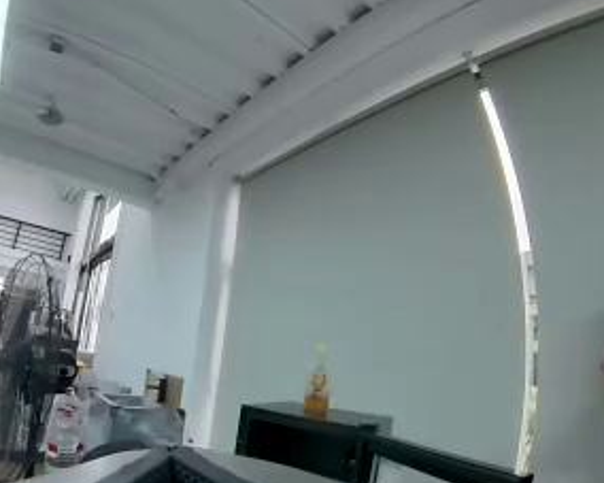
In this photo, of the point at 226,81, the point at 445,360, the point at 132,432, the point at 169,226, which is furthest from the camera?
the point at 169,226

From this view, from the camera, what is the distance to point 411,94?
1.79 meters

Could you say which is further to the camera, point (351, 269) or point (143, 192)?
point (143, 192)

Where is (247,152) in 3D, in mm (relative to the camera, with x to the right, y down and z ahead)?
(-381, -680, 2436)

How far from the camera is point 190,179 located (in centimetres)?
285.1

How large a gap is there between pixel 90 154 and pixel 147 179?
0.67 m

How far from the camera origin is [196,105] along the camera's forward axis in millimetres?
2319

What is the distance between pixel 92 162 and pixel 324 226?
2.38 metres

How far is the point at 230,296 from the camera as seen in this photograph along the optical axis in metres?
2.30

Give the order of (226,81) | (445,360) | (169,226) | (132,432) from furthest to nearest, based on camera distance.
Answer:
1. (169,226)
2. (226,81)
3. (132,432)
4. (445,360)

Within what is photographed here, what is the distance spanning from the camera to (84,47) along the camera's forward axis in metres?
1.66

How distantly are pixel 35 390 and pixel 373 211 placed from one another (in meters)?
1.71

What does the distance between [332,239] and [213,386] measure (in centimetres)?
129.9

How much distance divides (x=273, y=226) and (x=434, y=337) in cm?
125.7

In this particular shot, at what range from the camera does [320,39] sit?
1.87m

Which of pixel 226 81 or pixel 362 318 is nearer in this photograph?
pixel 362 318

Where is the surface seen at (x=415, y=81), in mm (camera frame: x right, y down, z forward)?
(614, -809, 1692)

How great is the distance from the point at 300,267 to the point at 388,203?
0.61 m

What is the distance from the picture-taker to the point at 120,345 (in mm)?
2934

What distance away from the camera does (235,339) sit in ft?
7.00

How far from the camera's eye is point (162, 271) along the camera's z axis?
269.5cm

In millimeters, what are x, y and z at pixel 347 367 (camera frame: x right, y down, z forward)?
(247, 599, 1561)

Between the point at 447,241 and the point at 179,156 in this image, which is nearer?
the point at 447,241
